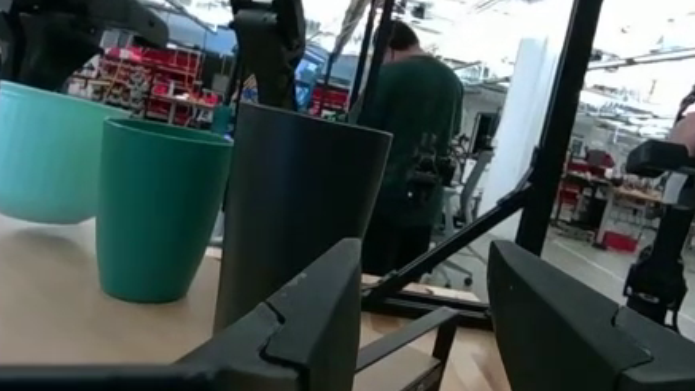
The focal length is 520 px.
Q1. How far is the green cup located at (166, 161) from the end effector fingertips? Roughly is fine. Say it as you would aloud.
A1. twenty-three centimetres

